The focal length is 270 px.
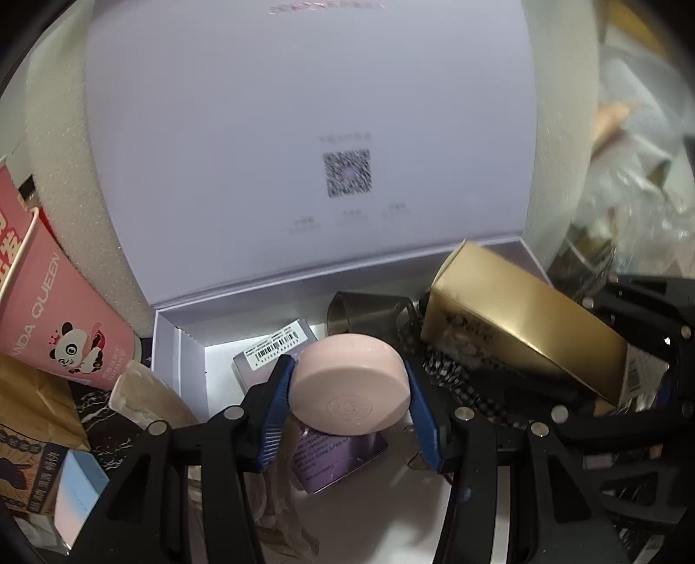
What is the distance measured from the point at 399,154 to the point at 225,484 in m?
0.130

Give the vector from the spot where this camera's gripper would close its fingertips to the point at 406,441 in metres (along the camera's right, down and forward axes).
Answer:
(0.035, 0.052, 0.006)

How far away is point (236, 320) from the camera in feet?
0.471

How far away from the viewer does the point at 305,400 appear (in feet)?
0.330

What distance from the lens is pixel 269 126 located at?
0.084 m

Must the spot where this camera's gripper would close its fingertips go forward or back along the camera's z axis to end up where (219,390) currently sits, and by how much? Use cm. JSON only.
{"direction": "forward", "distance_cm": 1.9}

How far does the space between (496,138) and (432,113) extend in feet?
0.131

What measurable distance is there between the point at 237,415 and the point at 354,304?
0.084 metres

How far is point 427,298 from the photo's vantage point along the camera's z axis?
164 mm

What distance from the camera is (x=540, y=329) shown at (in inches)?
3.28

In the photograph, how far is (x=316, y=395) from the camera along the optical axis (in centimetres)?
10.0

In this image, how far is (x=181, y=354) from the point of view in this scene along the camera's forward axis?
0.131 m

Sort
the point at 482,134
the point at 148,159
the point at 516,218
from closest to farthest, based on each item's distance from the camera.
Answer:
the point at 148,159
the point at 482,134
the point at 516,218

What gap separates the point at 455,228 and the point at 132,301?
0.204m

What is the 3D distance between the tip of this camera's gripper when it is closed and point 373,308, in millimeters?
33

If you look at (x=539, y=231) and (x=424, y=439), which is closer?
(x=424, y=439)

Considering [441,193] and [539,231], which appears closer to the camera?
[441,193]

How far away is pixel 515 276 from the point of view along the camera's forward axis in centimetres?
9.7

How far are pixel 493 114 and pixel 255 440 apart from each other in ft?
0.554

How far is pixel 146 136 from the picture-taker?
0.071 meters

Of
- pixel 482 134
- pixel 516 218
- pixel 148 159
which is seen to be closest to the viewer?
pixel 148 159

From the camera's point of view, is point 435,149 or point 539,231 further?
point 539,231

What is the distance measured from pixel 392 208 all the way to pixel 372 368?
0.231 feet

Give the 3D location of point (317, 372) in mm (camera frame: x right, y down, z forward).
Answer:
(-11, 30, 97)

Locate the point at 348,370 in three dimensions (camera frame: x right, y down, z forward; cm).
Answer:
(0.1, 2.9, 9.6)

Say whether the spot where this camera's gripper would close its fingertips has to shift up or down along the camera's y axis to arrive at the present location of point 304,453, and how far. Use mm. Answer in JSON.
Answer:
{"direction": "down", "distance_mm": 49}

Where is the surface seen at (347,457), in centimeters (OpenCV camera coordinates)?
(0.0, 8.5, 12.0)
